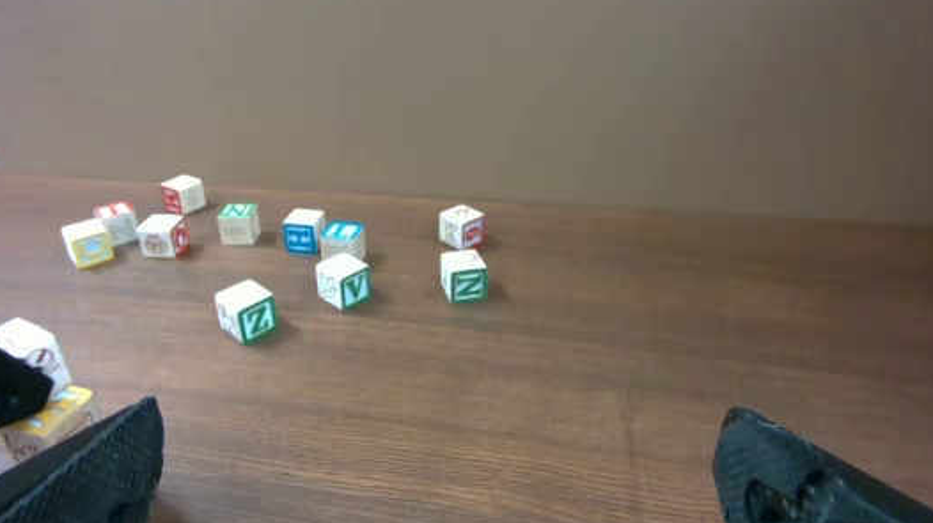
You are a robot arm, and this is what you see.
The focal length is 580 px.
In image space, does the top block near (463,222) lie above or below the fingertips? above
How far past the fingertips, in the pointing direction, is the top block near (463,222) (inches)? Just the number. 16.0
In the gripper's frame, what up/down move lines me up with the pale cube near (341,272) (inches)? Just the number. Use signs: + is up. -5.7
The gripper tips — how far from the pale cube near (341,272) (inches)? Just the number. 14.0
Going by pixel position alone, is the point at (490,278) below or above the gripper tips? above
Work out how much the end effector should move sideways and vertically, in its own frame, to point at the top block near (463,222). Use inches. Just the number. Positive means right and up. 0.8, -5.7
